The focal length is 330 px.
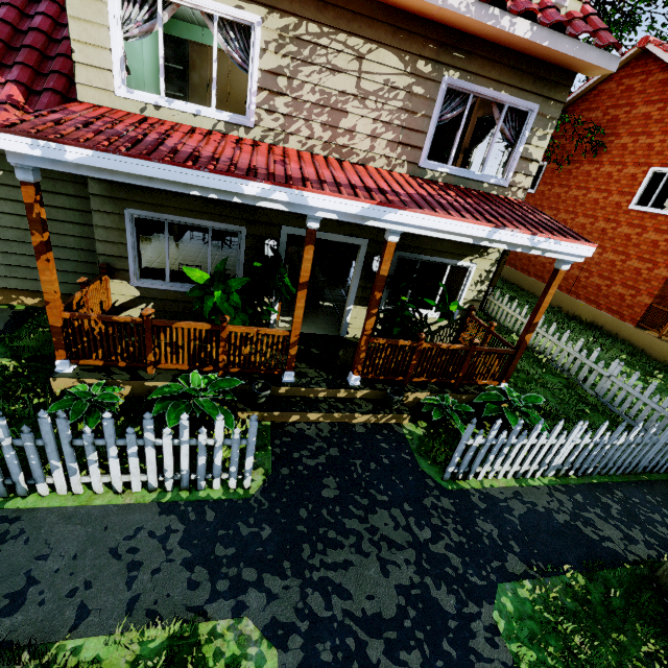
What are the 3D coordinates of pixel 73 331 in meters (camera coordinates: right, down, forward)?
(-3.96, -0.04, 5.08)

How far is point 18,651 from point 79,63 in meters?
6.77

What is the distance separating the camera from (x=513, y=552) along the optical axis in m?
4.28

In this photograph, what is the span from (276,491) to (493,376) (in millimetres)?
4769

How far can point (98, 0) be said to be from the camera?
176 inches

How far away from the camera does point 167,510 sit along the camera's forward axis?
390 cm

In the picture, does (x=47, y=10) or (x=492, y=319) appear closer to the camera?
(x=47, y=10)

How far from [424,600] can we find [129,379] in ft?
15.8

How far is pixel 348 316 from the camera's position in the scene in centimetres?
747

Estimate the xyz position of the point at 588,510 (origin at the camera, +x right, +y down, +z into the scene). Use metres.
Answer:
(3.91, 2.72, 5.14)

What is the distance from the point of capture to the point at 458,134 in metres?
6.14

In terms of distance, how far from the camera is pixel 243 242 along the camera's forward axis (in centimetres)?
630

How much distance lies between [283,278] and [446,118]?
4166mm

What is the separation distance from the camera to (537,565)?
4.20m

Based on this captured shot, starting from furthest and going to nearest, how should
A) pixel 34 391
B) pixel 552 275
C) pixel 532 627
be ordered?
pixel 552 275 > pixel 34 391 > pixel 532 627

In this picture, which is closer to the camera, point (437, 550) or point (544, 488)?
point (437, 550)

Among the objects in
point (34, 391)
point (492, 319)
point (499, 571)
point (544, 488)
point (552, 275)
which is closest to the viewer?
point (499, 571)

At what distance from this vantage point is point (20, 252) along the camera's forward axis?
6465mm

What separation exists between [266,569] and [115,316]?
12.6 feet

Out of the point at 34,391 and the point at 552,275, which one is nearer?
the point at 34,391

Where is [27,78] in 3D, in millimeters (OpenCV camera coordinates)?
(-5027, -4187, 5480)

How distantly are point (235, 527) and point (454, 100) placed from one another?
7.51 metres

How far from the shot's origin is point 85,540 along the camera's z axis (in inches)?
137
